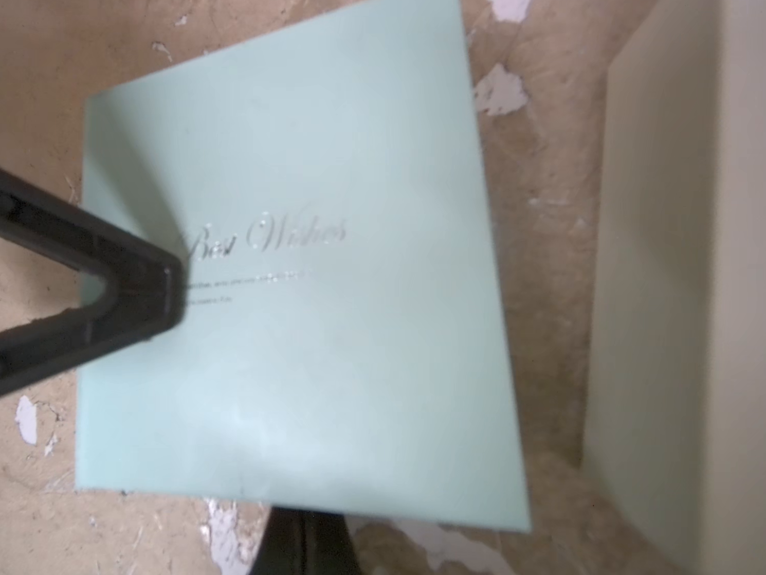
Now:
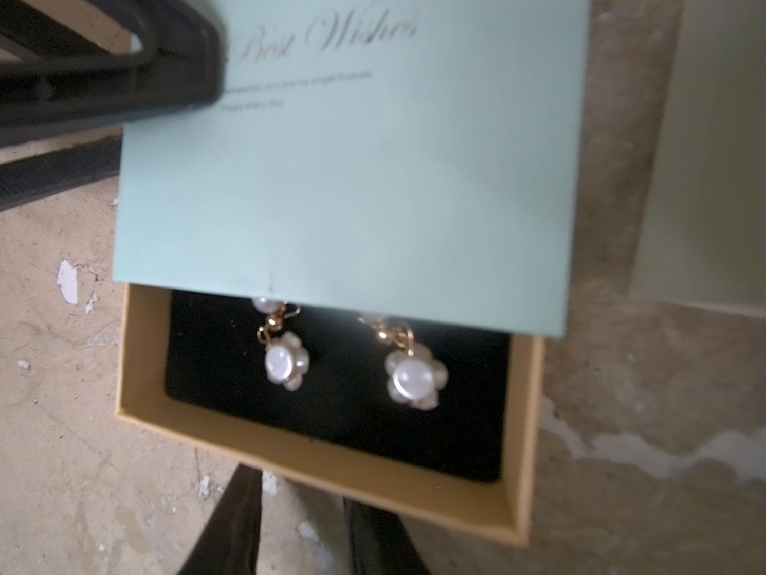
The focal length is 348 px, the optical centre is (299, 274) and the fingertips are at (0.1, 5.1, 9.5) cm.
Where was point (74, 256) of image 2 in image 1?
[35, 392]
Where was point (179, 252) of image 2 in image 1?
[144, 451]
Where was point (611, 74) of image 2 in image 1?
[544, 255]
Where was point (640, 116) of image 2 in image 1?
[574, 295]
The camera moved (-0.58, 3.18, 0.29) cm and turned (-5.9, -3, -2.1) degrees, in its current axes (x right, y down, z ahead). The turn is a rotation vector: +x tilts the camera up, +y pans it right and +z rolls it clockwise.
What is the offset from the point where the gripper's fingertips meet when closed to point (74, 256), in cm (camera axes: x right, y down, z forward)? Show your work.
In image 1: (35, 392)
Lens distortion: small, but non-square pixels can throw off triangulation
Estimated depth ≈ 14.2 cm
Right of the camera = (x - centre x) × depth / focal length = (74 - 299) × 14.2 / 348 = -9.2 cm
Down from the camera = (y - centre y) × depth / focal length = (256 - 274) × 14.2 / 348 = -0.7 cm
From the fingertips = (right, down, depth) - fingertips = (-9.2, -0.7, 14.2) - (0.1, 5.1, 9.5) = (-9.3, -5.8, 4.7) cm
Between the fingers? no
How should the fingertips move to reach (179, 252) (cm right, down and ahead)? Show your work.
In image 1: (144, 451)
Lens distortion: small
Corrected for the turn = (144, 451) rotated by (5.9, 3, 2.1) degrees = (166, 400)
Parallax in y = 400 - 252 = 148 px
Pixels from centre = 400 - 274 = 126 px
Depth = (focal length × move down - pixels from centre × move ahead) / parallax = (348 × 3.18 - 126 × 0.29) / 148 = (1106.64 - 36.54) / 148 = 1070.1 / 148 = 7.2 cm
Right of the camera = (x - centre x) × depth / focal length = (179 - 299) × 7.2 / 348 = -2.5 cm
Down from the camera = (y - centre y) × depth / focal length = (252 - 274) × 7.2 / 348 = -0.5 cm
From the fingertips = (right, down, depth) - fingertips = (-2.5, -0.5, 7.2) - (0.1, 5.1, 9.5) = (-2.6, -5.6, -2.3) cm
Between the fingers? no
